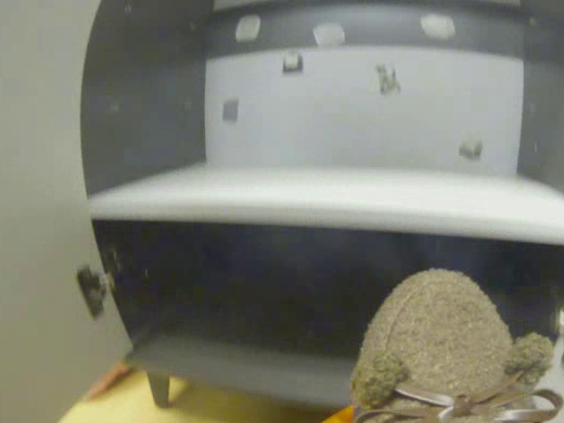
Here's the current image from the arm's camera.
What distance separates the spot at pixel x=120, y=414 from the camera in cm? A rough figure will do. Just the number.
Answer:
39
What distance separates the spot at pixel x=443, y=34 from the camera in cm? A rough figure will do. Just the number.
Answer:
40
What distance separates the spot at pixel x=329, y=358 from the camera in cm? A rough figure will do. Just the number.
Answer:
34
What distance separates the spot at pixel x=331, y=87 from the camera in cm? A rough figure will do. Just the number.
Answer:
47
What distance separates the spot at pixel x=98, y=263 from the camera in cm? A rough figure will do. Just the number.
Answer:
34
What distance separates the spot at pixel x=82, y=202 from the camera in cm? A rough figure will do. Just the number.
Answer:
32
Give me the range from the camera to the spot at pixel x=271, y=180. Use cm. A rough figure will do. Just the number.
Answer:
37
